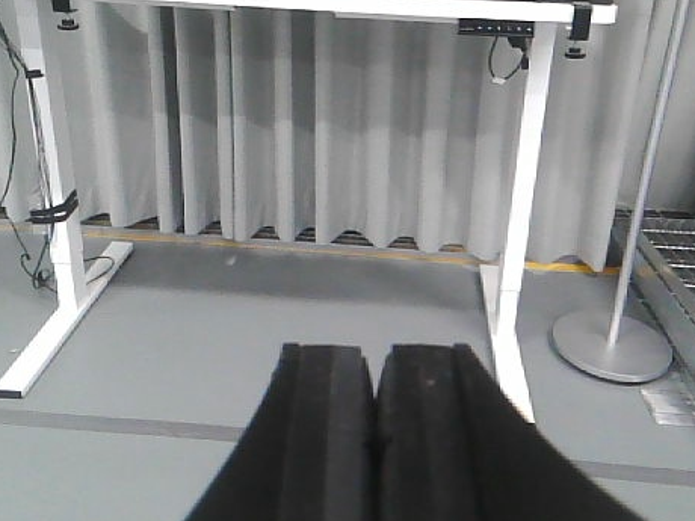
**Question:** Pixel (596, 234) — depth in metres?
**Answer:** 2.11 metres

**Question:** Taking pixel (370, 416) as the closer one, how much farther is pixel (281, 53) in metres?
**Answer:** 1.86 metres

**Question:** What's the distance from my viewpoint to pixel (257, 76) in metres?
**Answer:** 2.01 metres

**Question:** Along the viewing direction, how far away is pixel (5, 233) in metres?
**Answer:** 2.25 metres

**Question:** Can you tell how far pixel (651, 474) is from the camera in metres?
**Answer:** 1.45 metres

**Question:** What's the range from the camera to pixel (538, 126) in metres?
**Answer:** 1.54 metres

**Question:** Could you work out the distance between pixel (281, 53) and pixel (596, 234) in metres?
**Answer:** 1.01 metres

